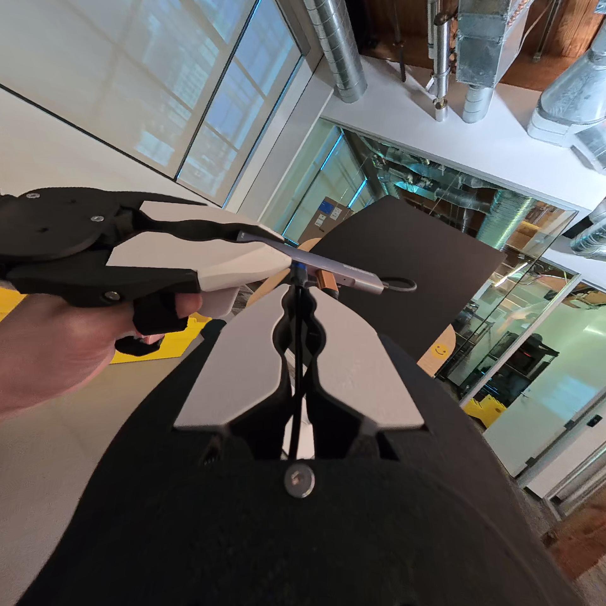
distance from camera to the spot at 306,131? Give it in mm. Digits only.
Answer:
3162
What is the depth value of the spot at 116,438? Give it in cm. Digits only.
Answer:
6.1
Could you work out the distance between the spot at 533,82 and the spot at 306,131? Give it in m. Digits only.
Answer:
2.197
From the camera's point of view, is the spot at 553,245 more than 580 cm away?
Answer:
No
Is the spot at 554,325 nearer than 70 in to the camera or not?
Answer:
No
